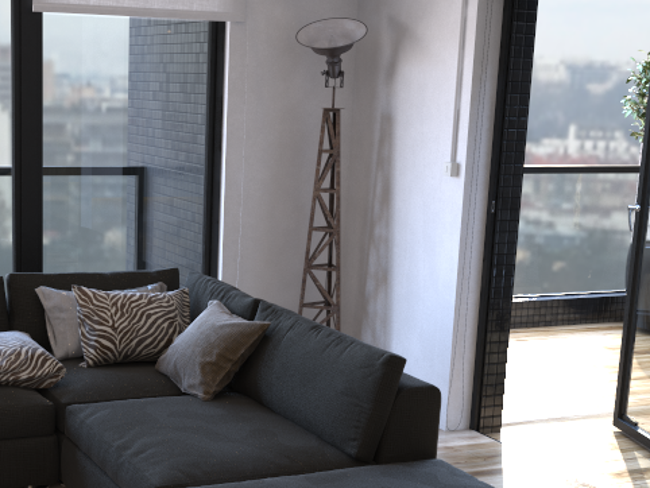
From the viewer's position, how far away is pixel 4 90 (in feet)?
17.5

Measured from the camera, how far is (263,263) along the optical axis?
19.7 feet

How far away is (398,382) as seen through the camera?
3.81 meters

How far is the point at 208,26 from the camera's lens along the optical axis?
5773 millimetres

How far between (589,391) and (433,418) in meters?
2.80

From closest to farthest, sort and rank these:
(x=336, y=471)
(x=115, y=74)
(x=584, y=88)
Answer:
(x=336, y=471) < (x=115, y=74) < (x=584, y=88)

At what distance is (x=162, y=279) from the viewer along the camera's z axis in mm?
5226

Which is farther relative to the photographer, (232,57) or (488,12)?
(232,57)

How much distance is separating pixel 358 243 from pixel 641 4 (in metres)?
38.3

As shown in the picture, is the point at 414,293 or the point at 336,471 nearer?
the point at 336,471

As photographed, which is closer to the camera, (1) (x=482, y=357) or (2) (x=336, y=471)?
(2) (x=336, y=471)

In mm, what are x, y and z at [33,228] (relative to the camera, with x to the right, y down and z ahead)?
(-1345, -76, 5445)

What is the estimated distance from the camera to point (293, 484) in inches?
137

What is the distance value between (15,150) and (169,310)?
1.15m

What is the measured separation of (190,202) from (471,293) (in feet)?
4.72

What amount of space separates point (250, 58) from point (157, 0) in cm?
54

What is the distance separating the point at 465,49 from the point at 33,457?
252cm

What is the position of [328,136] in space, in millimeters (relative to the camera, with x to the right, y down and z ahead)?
(11, -510, 5830)

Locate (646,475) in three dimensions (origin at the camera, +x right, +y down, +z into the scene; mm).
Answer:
(1334, 967, 5075)

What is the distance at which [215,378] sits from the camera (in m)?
4.37

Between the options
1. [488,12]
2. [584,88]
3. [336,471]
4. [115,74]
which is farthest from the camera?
[584,88]

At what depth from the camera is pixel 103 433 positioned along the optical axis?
12.9ft

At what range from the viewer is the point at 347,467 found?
378 centimetres
